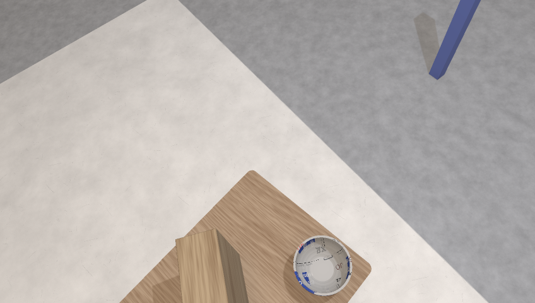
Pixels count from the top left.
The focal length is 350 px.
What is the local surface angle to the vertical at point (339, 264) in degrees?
49
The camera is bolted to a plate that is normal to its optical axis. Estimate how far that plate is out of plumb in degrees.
61
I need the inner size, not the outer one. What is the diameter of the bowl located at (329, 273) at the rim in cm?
7.7
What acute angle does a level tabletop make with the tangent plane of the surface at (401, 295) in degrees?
0
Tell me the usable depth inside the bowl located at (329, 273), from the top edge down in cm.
3.7
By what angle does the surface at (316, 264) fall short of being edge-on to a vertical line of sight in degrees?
90
